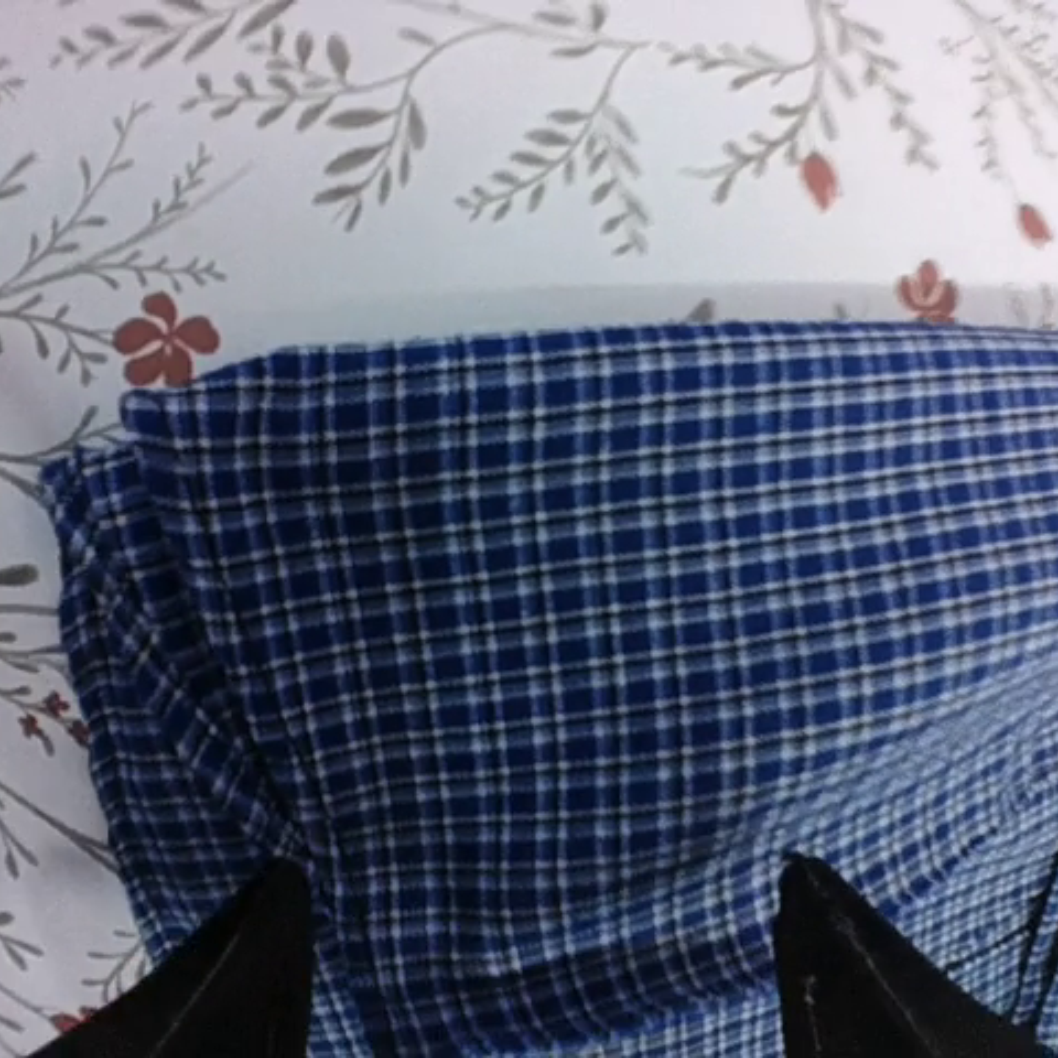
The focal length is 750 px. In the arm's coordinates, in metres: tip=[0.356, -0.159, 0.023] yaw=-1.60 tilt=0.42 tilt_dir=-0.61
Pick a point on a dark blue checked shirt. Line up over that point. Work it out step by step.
Dark blue checked shirt: pixel (532, 633)
Going straight down, the gripper lands at: (536, 880)
Offset right in the picture: about 0.000 m
Offset up in the picture: about 0.036 m
Picture right, in the arm's axes = (cos(yaw), sin(yaw)) = (cos(-1.60), sin(-1.60)) = (-0.029, -1.000)
Picture up, in the arm's axes = (-sin(yaw), cos(yaw)) = (1.000, -0.029)
Move = offset right * picture right + offset up * picture up = 0.000 * (-0.029, -1.000) + 0.036 * (1.000, -0.029) = (0.036, -0.001) m
Goal = tip + move = (0.356, -0.159) + (0.036, -0.001) = (0.392, -0.160) m
Distance to move = sqrt(0.036^2 + (-0.001)^2) = 0.036 m
Lined up already (within 0.02 m)? 0.036 >= 0.02, so no
